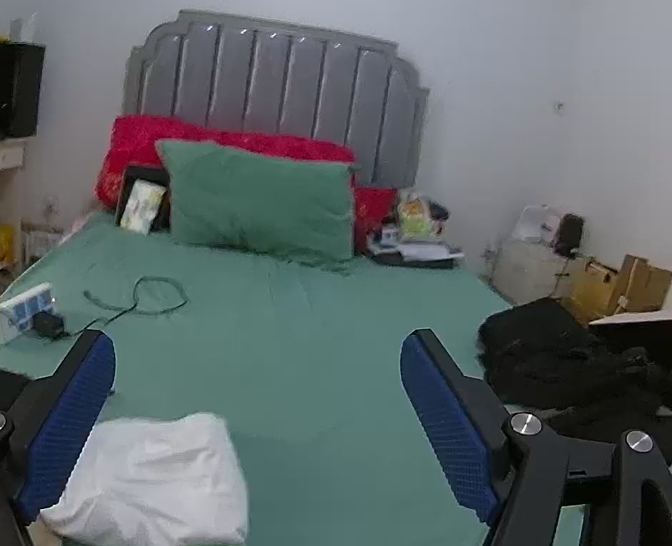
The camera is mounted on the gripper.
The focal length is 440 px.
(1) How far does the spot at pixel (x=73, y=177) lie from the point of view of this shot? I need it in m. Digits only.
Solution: 1.836
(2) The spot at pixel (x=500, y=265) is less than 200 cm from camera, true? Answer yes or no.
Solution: no
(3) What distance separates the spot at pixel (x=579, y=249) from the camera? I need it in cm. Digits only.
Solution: 232.5
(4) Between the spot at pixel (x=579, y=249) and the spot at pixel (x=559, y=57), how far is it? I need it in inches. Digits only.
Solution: 45.8
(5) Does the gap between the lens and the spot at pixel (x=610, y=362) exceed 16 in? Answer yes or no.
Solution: yes
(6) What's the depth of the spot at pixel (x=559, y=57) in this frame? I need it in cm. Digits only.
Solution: 224.8
